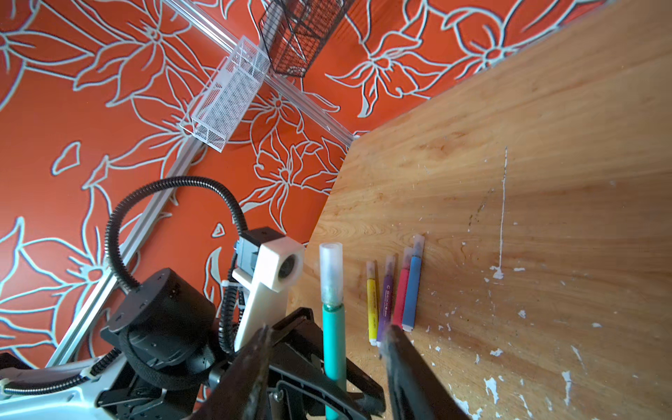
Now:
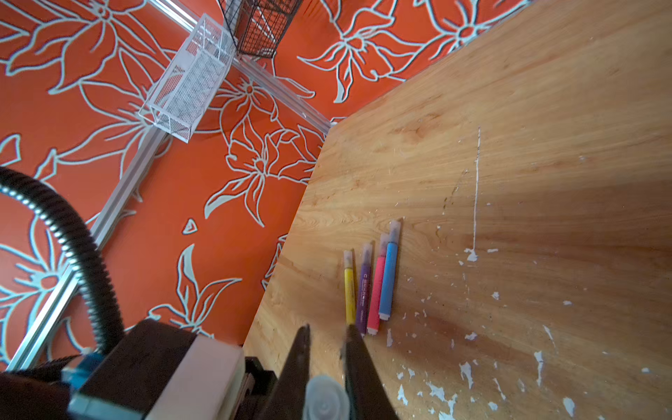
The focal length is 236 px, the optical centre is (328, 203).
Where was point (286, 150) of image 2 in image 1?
[310, 161]
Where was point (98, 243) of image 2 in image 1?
[138, 242]
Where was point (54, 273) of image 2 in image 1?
[99, 267]
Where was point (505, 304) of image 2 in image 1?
[532, 323]
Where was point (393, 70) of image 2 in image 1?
[418, 88]
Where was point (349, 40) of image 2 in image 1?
[376, 60]
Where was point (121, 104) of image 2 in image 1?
[165, 116]
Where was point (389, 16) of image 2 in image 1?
[416, 38]
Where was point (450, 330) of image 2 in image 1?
[475, 346]
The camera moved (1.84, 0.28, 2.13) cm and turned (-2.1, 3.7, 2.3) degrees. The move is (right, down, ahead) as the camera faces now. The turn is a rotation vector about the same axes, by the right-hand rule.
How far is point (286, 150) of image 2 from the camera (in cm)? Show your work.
In image 1: (310, 161)
Lens distortion: small
With the camera's turn undone = (310, 161) rotated by (2.1, -3.7, -2.3) degrees = (293, 153)
Parallax in x = 293 - 286 = 7 px, too small to triangulate
Depth by eye ~ 80.5 cm
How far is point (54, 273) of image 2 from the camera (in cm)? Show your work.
In image 1: (99, 267)
Lens distortion: small
With the camera's turn undone = (99, 267) rotated by (2.1, -3.7, -2.3) degrees = (73, 272)
Parallax in x = 73 - 54 = 19 px
Pixels from centre = 73 - 328 = -255 px
Depth = (focal length * move right - pixels from centre * move ahead) / parallax = (236 * 1.84 - (-255) * 2.13) / 19 = (434.24 - (-543.15)) / 19 = 977.39 / 19 = 51.4 cm
